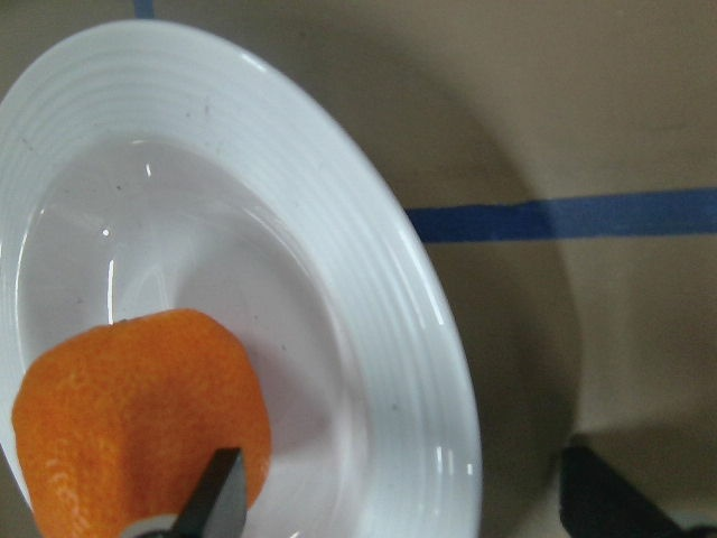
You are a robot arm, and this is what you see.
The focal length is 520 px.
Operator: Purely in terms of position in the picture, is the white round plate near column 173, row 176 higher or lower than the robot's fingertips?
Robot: higher
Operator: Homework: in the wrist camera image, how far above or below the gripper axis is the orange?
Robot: 24 millimeters up
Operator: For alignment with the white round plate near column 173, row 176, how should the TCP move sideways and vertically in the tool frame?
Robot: 71 millimeters to the left and 86 millimeters up
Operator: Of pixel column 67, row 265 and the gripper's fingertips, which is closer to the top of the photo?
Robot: pixel column 67, row 265
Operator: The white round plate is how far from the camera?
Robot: about 164 millimeters
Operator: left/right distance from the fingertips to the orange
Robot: 72 millimeters to the left
